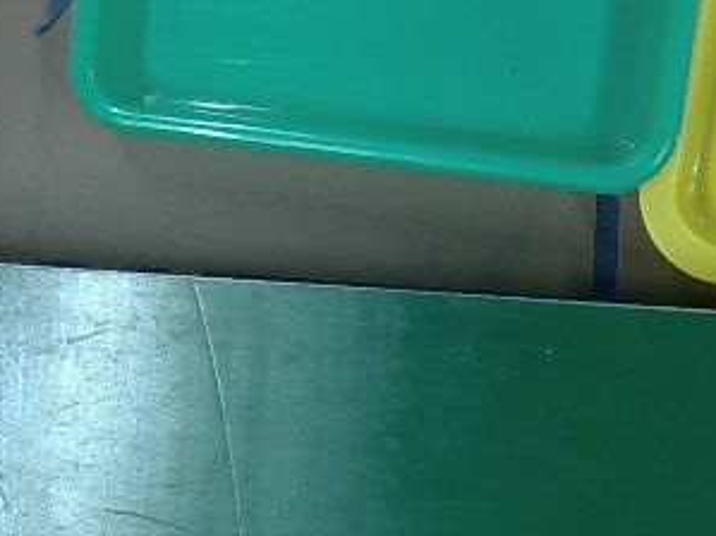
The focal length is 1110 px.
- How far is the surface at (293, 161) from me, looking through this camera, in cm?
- 49.1 cm
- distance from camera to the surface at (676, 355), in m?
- 0.394 m
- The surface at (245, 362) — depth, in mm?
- 423 mm
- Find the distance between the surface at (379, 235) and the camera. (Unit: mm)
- 484 mm
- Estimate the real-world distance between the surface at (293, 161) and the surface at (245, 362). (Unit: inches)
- 4.2 in
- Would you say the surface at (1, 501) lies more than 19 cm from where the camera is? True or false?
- True
